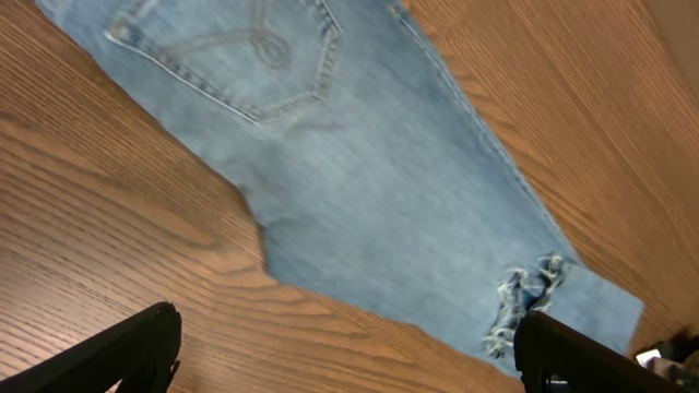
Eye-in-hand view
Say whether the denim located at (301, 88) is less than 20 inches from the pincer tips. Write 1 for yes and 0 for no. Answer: 1
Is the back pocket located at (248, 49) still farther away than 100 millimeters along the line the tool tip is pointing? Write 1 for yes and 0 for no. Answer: 1
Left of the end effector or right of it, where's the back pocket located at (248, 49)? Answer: left
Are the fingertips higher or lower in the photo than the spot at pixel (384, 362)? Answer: higher
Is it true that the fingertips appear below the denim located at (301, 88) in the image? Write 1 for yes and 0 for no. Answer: 1
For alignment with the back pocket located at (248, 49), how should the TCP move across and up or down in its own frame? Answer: left by 3.2 inches, up by 2.2 inches
